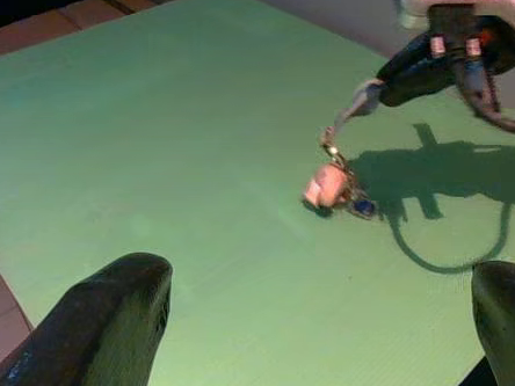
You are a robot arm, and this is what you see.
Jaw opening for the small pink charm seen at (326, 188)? 2.8 cm
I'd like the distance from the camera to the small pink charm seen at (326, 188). 36.9 cm
